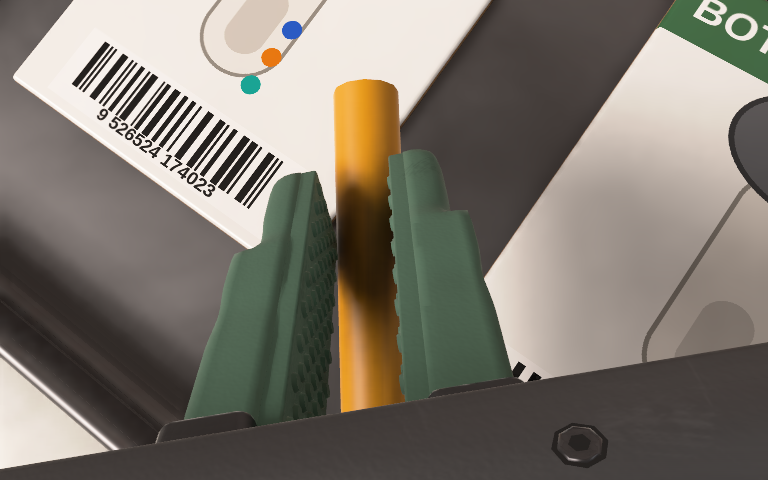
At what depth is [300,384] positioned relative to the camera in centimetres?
9.6

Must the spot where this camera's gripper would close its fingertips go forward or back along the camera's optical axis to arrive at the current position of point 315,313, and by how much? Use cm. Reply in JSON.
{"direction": "back", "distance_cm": 3.4}

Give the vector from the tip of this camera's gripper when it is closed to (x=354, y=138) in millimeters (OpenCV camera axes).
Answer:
(-2, -14, 2)

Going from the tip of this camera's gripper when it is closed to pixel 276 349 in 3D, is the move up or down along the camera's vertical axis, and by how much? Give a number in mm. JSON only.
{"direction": "down", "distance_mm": 25}

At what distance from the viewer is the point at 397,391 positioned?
0.14 metres

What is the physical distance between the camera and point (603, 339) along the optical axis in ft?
0.64

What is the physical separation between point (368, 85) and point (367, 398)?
72 millimetres

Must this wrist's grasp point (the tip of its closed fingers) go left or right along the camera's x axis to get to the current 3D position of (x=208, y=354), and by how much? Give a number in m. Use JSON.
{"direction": "left", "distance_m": 0.021}

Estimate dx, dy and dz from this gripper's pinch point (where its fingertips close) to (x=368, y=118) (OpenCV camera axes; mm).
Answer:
(1, -19, 2)

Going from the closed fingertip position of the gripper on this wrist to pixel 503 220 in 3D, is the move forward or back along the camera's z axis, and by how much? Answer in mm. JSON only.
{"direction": "forward", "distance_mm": 58}

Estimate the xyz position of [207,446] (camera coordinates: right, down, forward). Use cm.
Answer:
(-1.8, 2.1, 6.7)

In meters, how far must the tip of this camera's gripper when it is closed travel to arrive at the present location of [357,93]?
0.03

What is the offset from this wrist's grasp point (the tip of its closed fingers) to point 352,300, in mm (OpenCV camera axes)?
(-2, 23, -5)

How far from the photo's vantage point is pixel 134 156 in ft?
0.74

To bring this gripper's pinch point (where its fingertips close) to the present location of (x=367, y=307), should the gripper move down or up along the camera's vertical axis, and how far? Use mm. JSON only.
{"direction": "down", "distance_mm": 24}

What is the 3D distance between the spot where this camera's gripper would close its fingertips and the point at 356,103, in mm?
23

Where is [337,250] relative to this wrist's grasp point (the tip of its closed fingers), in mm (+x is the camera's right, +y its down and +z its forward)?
(-6, 12, 3)

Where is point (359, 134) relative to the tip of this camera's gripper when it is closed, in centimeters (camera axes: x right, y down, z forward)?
(-0.1, -1.5, 0.2)
